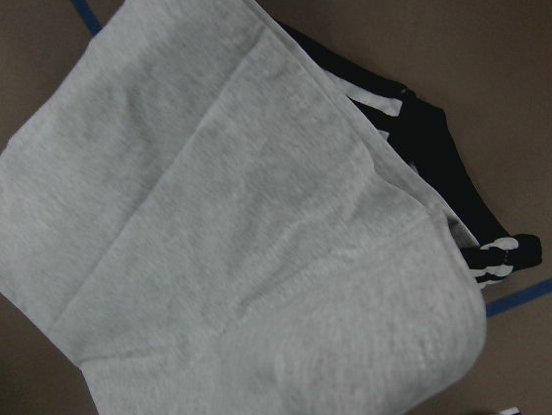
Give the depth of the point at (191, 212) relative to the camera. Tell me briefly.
About 12.8 inches.
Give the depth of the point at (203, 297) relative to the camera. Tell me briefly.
About 13.2 inches.
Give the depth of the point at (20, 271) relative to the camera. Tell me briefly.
About 14.9 inches.
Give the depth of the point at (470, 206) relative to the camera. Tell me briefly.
About 11.8 inches.
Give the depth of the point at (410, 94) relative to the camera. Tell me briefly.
About 11.5 inches.
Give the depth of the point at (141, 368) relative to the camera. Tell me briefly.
About 14.4 inches.
